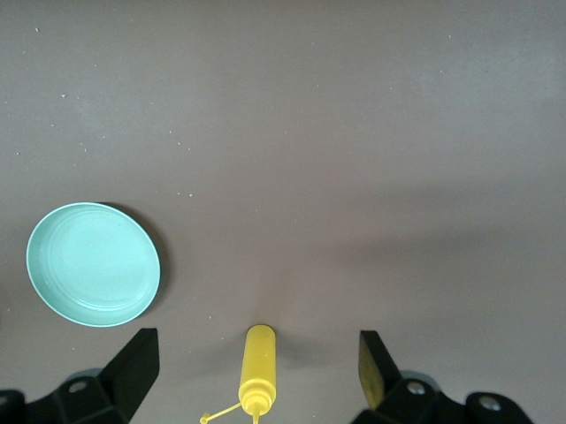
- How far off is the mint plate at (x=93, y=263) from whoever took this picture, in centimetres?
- 53.2 centimetres.
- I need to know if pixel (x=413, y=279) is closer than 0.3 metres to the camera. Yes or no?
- no
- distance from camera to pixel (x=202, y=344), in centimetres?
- It's 56.9 centimetres away.
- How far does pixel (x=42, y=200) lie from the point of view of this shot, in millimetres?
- Close to 515 millimetres.
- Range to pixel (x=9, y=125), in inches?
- Close to 19.3 inches.
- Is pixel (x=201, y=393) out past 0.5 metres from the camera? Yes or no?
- yes
